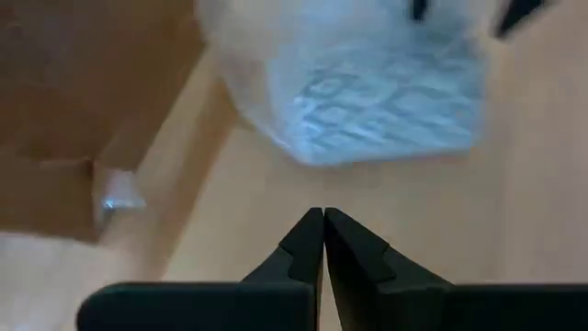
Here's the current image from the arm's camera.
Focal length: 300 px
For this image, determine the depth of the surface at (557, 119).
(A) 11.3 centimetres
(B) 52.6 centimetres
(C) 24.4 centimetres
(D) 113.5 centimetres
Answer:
(C)
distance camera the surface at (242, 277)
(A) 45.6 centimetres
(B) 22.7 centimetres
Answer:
(B)
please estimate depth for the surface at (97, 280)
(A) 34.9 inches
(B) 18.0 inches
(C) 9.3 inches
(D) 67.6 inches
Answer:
(C)
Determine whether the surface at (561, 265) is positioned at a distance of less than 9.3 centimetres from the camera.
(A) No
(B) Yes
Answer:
(A)
